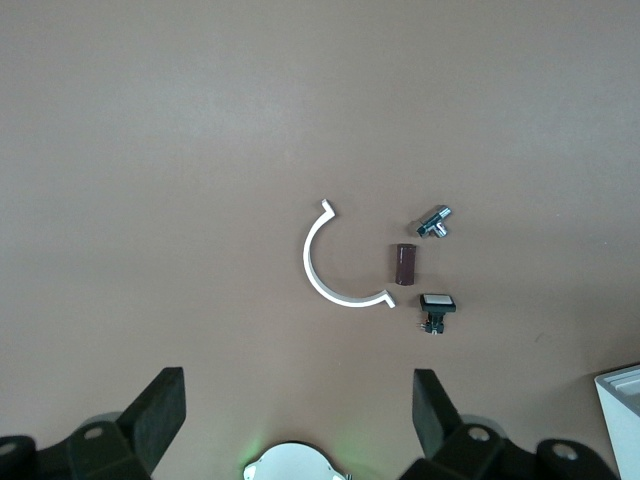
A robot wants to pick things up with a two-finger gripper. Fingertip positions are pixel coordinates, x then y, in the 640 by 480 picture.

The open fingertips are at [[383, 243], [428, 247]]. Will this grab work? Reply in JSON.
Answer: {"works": true}

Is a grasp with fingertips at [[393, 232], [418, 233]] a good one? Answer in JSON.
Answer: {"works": false, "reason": "misses"}

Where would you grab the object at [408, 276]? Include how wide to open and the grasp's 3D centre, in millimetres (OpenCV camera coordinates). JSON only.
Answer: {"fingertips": [[389, 262], [419, 264]], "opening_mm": 47, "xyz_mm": [128, 30, 611]}

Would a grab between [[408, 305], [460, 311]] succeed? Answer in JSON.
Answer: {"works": true}

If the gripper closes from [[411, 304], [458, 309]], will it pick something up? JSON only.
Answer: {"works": true}

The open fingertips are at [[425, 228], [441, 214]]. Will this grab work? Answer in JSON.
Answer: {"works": false, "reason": "too_narrow"}

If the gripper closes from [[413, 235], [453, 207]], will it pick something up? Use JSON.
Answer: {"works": true}

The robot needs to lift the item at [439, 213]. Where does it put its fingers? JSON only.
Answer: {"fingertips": [[424, 210], [447, 238]]}

